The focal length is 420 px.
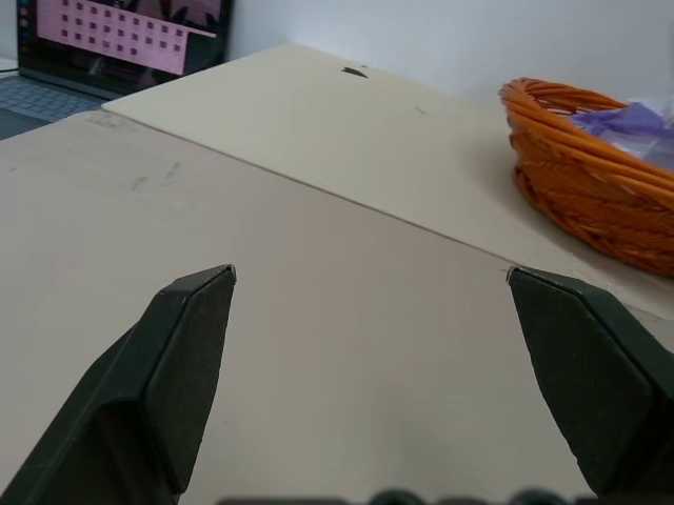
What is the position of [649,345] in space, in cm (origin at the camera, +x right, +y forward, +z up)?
(5.0, 6.5, -1.5)

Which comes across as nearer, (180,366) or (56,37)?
(180,366)

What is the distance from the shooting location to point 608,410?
0.068 m

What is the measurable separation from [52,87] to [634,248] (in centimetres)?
88.8

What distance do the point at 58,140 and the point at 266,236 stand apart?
5.92 inches

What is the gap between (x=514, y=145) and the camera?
1.166ft

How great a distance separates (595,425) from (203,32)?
73.7 cm

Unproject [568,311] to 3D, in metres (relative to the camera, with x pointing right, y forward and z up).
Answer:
(0.044, 0.078, -0.011)

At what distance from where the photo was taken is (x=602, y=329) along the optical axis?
69 mm

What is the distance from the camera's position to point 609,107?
16.65 inches

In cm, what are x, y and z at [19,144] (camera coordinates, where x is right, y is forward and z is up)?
(-18.7, 24.1, 6.5)

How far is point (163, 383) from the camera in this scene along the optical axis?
0.063 metres

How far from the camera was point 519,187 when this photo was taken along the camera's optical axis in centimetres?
37.2

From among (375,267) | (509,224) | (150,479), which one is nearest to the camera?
(150,479)

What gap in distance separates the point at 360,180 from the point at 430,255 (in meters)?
0.090

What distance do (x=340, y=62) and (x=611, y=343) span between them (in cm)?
64.6

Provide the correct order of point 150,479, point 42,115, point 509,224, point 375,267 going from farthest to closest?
point 42,115 > point 509,224 > point 375,267 > point 150,479

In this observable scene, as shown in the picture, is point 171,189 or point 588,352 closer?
point 588,352

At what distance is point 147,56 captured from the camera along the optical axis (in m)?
0.679

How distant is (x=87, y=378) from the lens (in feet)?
0.200

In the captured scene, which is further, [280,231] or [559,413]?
[280,231]

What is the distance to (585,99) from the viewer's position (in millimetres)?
428

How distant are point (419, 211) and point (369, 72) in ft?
1.370
